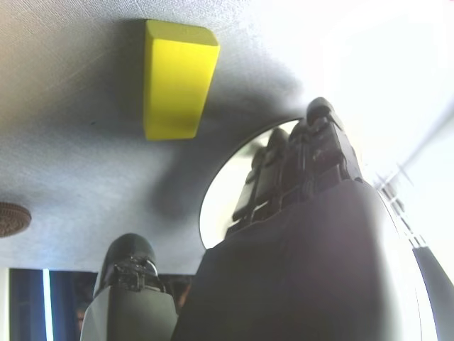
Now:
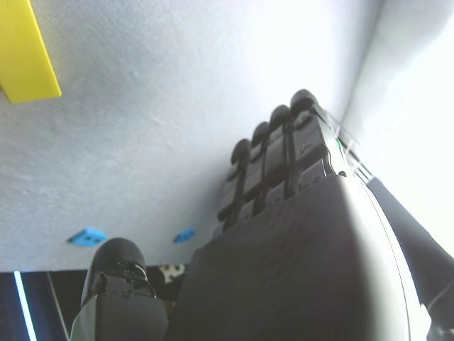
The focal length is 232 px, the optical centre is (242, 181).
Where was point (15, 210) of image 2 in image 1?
[91, 222]
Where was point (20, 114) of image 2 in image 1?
[142, 143]
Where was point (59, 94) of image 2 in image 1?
[193, 136]
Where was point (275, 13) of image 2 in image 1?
[404, 76]
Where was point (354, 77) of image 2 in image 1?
[433, 137]
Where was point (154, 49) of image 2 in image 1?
[286, 99]
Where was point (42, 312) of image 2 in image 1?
[62, 298]
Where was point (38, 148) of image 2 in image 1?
[140, 174]
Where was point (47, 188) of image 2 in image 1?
[128, 207]
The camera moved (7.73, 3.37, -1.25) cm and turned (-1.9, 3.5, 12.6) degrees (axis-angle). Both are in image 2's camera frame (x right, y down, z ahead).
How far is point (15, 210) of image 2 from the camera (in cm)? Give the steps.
Same point in image 1: (91, 222)
Lens distortion: small
Corrected for the turn = (91, 222) rotated by (1.9, -3.5, -12.6) degrees = (84, 250)
Disparity in x = 84 - 15 = 69 px
Pixels from centre = 84 - 242 = -158 px
Depth = (focal length * move right - pixels from centre * move ahead) / disparity = (232 * 7.73 - (-158) * (-1.25)) / 69 = (1793.36 - 197.5) / 69 = 1595.86 / 69 = 23.1 cm
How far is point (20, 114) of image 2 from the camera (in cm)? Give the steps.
Same point in image 1: (142, 143)
Lens distortion: small
Corrected for the turn = (142, 143) rotated by (1.9, -3.5, -12.6) degrees = (117, 159)
Disparity in x = 117 - 20 = 97 px
Pixels from centre = 117 - 242 = -125 px
Depth = (focal length * move right - pixels from centre * move ahead) / disparity = (232 * 7.73 - (-125) * (-1.25)) / 97 = (1793.36 - 156.25) / 97 = 1637.11 / 97 = 16.9 cm
